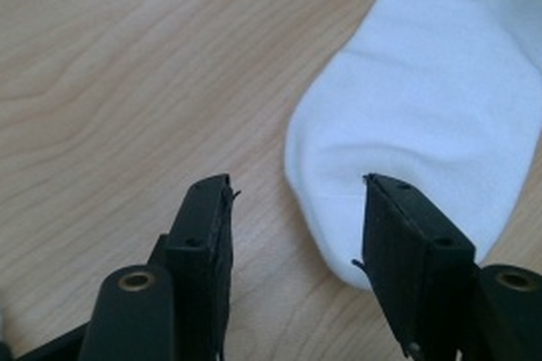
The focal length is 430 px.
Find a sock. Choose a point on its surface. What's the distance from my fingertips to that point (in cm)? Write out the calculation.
Where the fingertips would meet: pixel (290, 214), depth ~ 11.4 cm
Sock: pixel (421, 110), depth ~ 16.0 cm
Ahead = object depth - fingertip depth = 16.0 - 11.4 = 4.6 cm
Right of the fingertips ~ 5.3 cm
Down from the fingertips ~ -3.5 cm
Straight-line distance = sqrt(ahead**2 + right**2 + down**2) = sqrt(4.6**2 + 5.3**2 + (-3.5)**2) = 7.8 cm
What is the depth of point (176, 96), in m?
0.165
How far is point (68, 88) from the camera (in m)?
0.166
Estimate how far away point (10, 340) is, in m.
0.126
